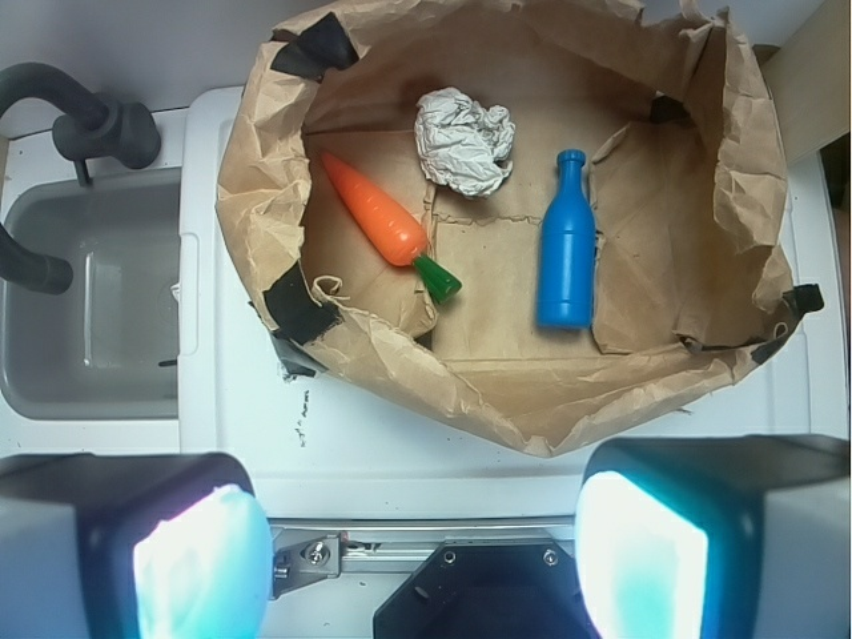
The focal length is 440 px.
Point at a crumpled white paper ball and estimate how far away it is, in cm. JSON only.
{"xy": [462, 137], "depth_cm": 24.7}
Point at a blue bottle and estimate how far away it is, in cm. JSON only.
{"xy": [567, 246], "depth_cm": 25.5}
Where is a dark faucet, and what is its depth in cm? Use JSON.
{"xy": [93, 127], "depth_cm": 27.8}
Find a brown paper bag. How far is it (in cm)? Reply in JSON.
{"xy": [266, 173], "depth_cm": 18.8}
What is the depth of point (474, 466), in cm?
27.3
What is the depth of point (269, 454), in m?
0.284
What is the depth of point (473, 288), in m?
0.282
